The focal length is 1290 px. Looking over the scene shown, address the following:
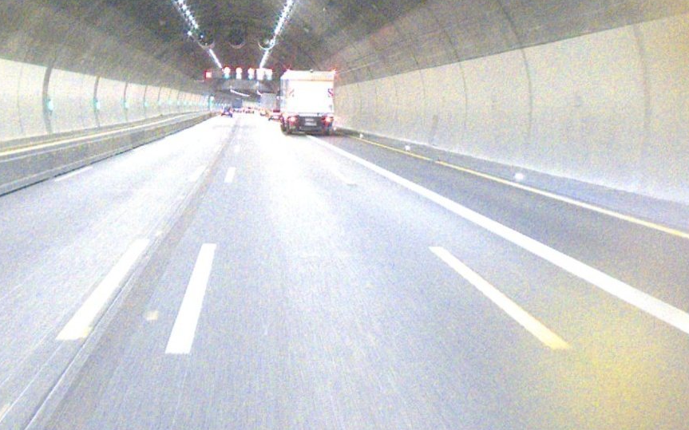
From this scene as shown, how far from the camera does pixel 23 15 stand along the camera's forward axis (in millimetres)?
46988

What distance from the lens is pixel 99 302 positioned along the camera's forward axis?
9936mm

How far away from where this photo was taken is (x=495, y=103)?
127 ft

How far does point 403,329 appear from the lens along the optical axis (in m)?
9.04

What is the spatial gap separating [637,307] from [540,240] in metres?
5.13

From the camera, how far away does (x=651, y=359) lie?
8.29 metres

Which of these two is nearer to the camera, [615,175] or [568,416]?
[568,416]

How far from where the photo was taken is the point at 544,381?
7539 millimetres

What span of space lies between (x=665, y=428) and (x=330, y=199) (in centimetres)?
1498

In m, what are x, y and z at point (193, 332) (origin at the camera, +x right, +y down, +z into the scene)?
(-1.02, 0.75, 8.75)

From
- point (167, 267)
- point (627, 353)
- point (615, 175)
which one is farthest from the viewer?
point (615, 175)

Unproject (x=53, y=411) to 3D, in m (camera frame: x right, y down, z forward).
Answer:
(-1.44, 0.92, 6.42)

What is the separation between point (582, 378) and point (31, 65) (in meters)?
49.4

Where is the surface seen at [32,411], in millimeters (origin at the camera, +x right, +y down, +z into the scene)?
(-1552, 930, 6438)

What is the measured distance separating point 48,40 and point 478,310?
47.8 meters

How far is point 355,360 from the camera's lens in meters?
7.92

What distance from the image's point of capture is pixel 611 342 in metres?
8.67

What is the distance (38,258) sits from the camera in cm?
1277

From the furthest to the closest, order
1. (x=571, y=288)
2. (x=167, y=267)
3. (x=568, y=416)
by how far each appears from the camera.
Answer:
(x=167, y=267) → (x=571, y=288) → (x=568, y=416)

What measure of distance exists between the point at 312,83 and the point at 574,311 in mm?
59608

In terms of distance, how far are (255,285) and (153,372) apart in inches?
140

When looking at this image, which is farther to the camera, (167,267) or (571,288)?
(167,267)
